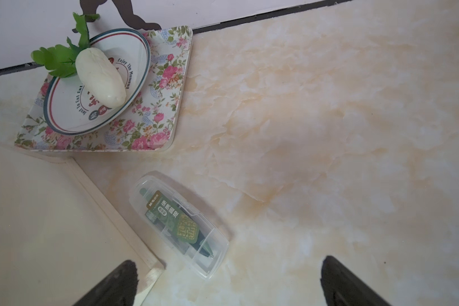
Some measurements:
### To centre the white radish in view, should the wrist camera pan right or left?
left

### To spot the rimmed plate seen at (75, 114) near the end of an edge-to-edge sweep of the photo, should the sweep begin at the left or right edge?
right

